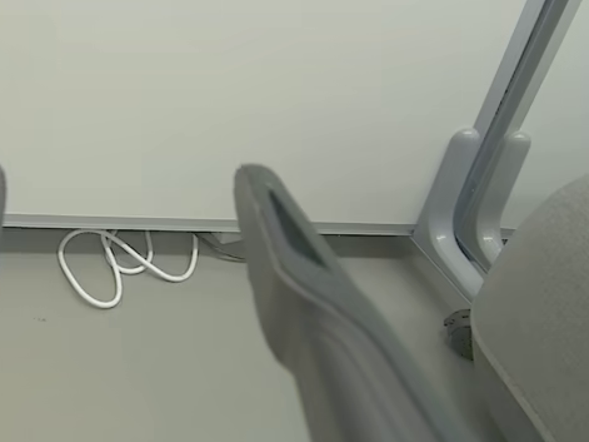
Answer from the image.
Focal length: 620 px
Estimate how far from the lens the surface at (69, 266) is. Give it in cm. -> Approximately 81.0 centimeters.
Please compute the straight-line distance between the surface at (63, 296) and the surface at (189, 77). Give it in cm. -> Approximately 32.7 centimeters.
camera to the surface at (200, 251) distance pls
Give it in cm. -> Approximately 91.5 centimeters.
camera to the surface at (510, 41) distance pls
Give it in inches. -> Approximately 32.8 inches.
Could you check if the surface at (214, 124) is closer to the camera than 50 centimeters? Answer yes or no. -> No.
